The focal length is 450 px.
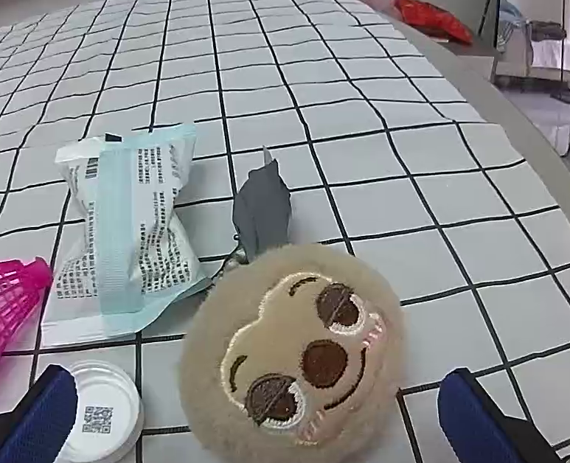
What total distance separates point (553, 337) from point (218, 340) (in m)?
0.14

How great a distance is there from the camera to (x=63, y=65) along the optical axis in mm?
371

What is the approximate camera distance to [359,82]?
1.021 ft

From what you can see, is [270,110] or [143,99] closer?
[270,110]

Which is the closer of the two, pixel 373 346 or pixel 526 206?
pixel 373 346

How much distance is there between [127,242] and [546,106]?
163.1cm

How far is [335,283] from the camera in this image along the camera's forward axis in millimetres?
132

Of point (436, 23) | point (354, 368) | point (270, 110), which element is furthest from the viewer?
point (436, 23)

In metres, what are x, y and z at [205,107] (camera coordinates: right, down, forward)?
(-0.052, -0.083, 0.291)

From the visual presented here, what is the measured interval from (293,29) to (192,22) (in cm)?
11.0

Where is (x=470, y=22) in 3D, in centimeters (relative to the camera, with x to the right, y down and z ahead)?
(65.1, -72.3, 135.6)

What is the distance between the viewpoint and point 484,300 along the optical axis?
7.03 inches

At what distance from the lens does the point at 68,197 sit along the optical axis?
23.2 centimetres

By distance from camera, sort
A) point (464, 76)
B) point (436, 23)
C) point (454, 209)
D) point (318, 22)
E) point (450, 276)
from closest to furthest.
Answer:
point (450, 276) < point (454, 209) < point (464, 76) < point (318, 22) < point (436, 23)

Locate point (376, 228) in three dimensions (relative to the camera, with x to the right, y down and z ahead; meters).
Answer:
(0.043, -0.001, 0.210)

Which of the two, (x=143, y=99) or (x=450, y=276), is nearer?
(x=450, y=276)

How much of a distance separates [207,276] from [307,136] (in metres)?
0.11

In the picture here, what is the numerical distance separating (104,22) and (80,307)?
41.8 cm

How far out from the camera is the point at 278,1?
1.520ft

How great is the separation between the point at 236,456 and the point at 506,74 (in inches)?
60.37

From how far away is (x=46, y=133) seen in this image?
0.923 feet

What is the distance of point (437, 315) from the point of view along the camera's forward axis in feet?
0.57

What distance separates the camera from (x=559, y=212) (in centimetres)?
21.4
